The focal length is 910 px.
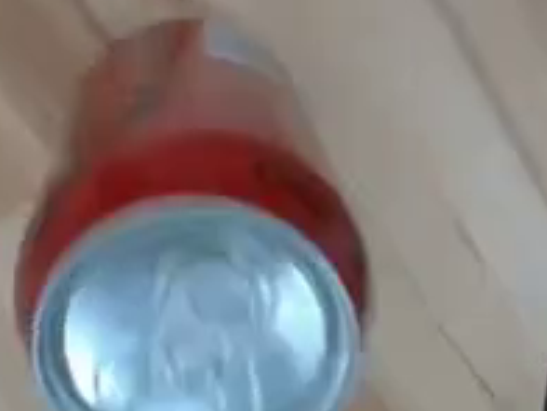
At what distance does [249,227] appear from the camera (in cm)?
13.3

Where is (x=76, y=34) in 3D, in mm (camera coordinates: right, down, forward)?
(-55, -47, 246)

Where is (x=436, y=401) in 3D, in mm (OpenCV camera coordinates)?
(53, 65, 307)

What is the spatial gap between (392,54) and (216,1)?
51mm

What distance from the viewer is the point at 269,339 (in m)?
0.14

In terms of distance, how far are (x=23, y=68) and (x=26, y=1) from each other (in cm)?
1.9

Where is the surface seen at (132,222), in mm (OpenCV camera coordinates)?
(-21, 2, 129)

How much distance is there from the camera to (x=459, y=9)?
0.26m

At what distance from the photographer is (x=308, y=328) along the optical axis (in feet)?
0.46

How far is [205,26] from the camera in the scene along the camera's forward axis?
9.78 inches

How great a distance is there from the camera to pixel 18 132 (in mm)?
255

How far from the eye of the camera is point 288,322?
0.14 metres

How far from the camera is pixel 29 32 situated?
245 millimetres

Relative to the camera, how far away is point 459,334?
11.72 inches
